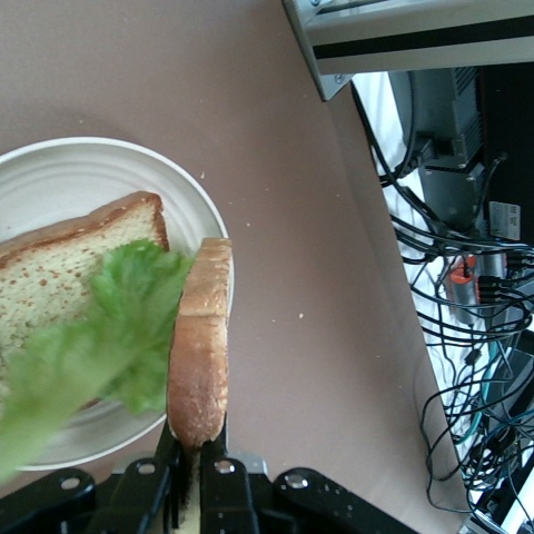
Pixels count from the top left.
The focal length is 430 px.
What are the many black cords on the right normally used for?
Carrying power or data

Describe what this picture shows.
A black robot gripper holds a slice of bread on edge beside a white plate with another slice and some lettuce, with a tangle of cables off the side of the table.

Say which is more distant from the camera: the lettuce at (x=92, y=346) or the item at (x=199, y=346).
The lettuce.

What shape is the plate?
Round

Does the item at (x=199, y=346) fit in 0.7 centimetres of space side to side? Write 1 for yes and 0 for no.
0

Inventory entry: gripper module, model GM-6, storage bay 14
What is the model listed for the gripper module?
GM-6

